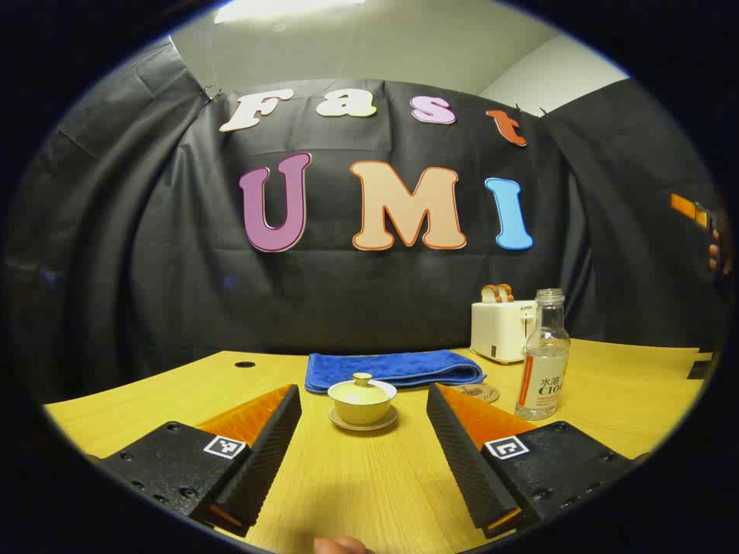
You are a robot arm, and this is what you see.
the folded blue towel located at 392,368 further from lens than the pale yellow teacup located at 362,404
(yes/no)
Yes
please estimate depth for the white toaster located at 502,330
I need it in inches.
18.5 in
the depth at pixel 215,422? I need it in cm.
8.0 cm
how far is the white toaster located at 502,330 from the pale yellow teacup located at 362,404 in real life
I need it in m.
0.381 m
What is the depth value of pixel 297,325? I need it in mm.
669 mm
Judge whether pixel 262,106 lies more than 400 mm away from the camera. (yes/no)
Yes
